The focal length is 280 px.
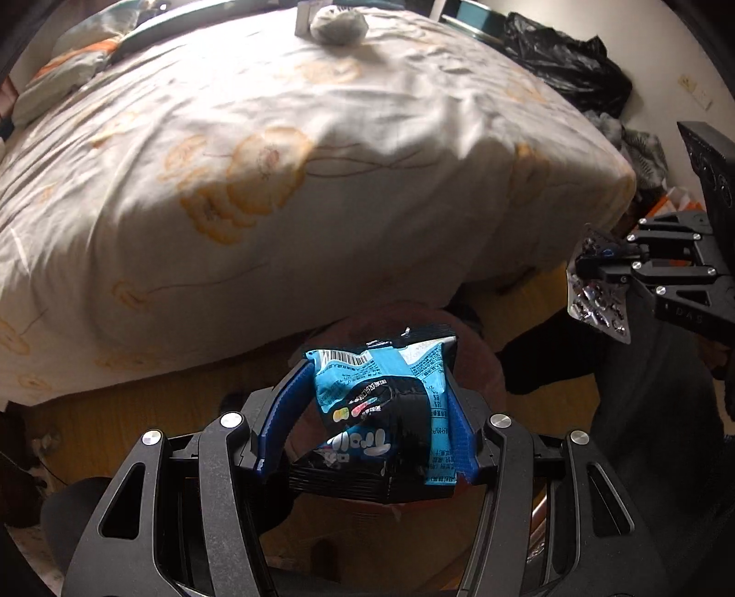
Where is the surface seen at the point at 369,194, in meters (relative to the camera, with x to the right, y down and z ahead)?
(0.003, -0.071, 0.182)

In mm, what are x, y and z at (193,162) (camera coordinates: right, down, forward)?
(-115, -92, 147)

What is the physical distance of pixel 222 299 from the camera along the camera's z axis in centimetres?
21.6

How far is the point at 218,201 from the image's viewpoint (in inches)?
5.87

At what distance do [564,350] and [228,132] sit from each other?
50.7 centimetres

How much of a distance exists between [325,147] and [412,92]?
0.431 feet

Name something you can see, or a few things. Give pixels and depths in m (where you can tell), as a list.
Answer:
- black plastic bag [565,60]
- foil sheet [596,299]: 0.147 m

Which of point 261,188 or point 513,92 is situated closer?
point 261,188

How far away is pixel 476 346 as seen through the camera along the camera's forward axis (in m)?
0.40

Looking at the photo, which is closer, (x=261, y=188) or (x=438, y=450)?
(x=438, y=450)

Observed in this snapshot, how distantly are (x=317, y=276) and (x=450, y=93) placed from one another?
0.754ft

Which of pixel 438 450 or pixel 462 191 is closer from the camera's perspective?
pixel 438 450

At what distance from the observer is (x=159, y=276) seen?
167 mm

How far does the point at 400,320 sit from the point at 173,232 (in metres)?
0.31

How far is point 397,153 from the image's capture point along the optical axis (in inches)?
6.71

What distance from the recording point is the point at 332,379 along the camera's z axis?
0.346ft

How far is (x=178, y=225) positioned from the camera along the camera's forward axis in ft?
0.48

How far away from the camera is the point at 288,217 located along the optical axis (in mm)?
173
